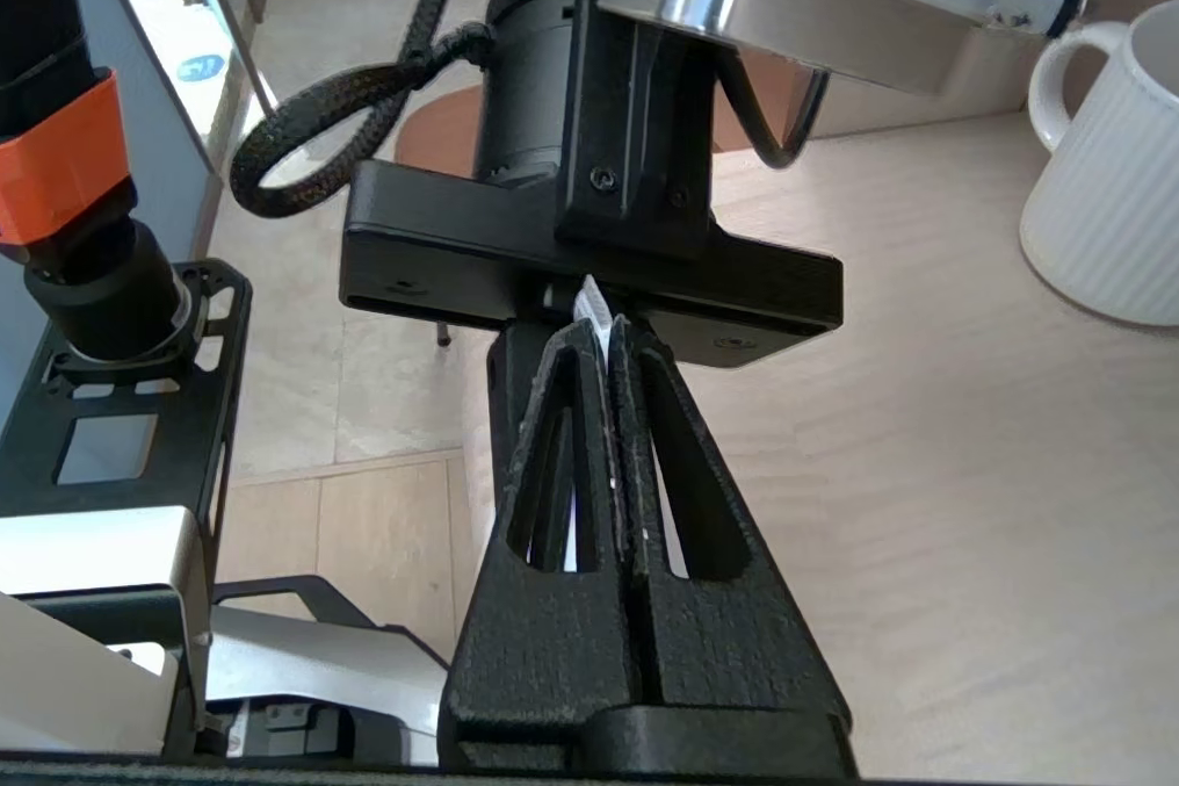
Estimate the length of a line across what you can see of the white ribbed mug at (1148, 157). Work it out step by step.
Actual span ≈ 12.3 cm
Edges: (1148, 8), (1148, 325)
Span in pixels = 325 - 8 = 317 px
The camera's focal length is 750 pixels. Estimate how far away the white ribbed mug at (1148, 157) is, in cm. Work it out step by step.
Distance = focal length × actual span / span in pixels = 750 × 12.3 / 317 = 29.1 cm
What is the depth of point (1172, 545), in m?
0.259
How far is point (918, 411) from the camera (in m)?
0.299
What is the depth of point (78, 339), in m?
0.515
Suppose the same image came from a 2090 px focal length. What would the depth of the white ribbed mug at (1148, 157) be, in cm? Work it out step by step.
Distance = focal length × actual span / span in pixels = 2090 × 12.3 / 317 = 81.1 cm
